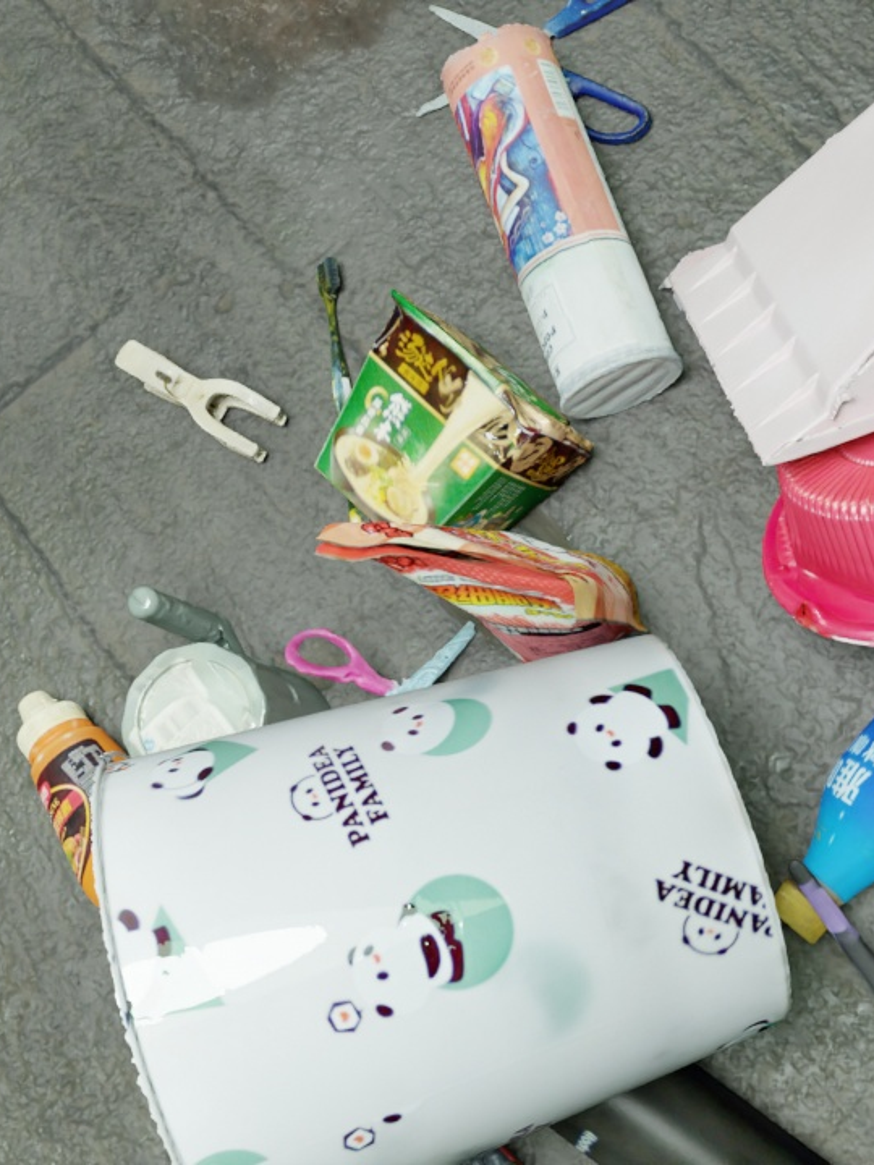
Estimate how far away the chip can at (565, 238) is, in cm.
83.3
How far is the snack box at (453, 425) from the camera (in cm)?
80.9
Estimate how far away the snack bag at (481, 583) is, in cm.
72.5
